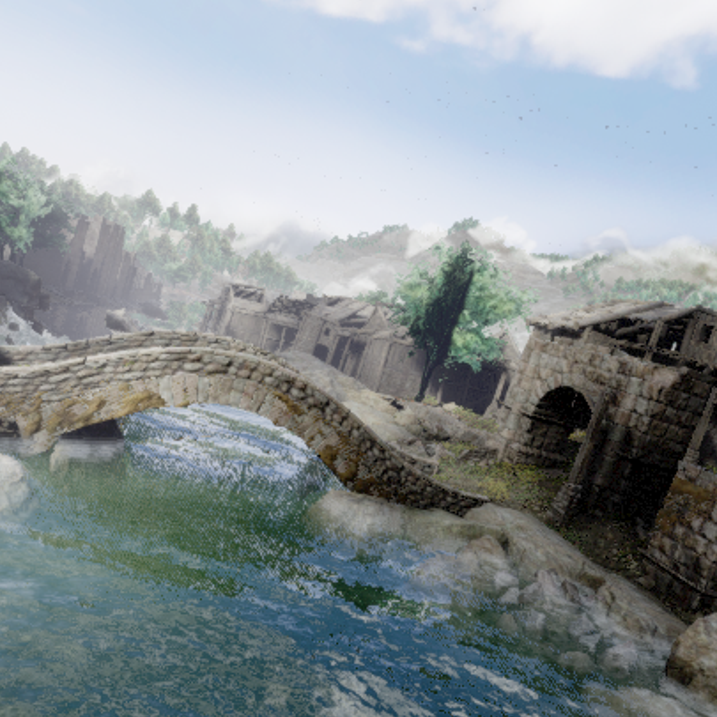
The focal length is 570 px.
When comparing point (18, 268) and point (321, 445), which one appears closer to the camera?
point (321, 445)

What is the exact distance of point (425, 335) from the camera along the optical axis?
141ft

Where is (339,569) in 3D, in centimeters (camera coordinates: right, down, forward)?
(-59, 595, 1590)

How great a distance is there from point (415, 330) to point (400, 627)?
2903 cm

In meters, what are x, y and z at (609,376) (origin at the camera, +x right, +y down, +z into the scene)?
(10.07, 0.75, 23.65)

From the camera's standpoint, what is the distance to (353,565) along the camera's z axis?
53.8 feet

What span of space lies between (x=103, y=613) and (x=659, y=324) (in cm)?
3220

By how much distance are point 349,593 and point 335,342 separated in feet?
151

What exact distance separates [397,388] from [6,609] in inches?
1698

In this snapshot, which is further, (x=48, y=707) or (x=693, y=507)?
(x=693, y=507)

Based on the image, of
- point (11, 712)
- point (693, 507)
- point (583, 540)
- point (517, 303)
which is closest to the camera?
point (11, 712)

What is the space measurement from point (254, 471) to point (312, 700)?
12.6 metres

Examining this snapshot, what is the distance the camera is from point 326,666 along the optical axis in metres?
11.6

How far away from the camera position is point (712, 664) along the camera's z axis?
12.3 meters

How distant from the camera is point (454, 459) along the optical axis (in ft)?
90.0

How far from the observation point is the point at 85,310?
236 feet

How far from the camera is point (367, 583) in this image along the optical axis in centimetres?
1555

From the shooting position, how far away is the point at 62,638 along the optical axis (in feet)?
32.6

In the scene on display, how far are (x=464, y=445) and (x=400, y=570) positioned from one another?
47.5 feet

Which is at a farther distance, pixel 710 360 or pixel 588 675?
pixel 710 360

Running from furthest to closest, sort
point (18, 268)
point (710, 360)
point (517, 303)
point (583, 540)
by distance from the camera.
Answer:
point (18, 268) > point (517, 303) > point (710, 360) > point (583, 540)

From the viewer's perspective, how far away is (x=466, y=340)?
44.5 metres

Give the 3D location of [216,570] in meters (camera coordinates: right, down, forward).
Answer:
(-3.63, 5.41, 14.14)
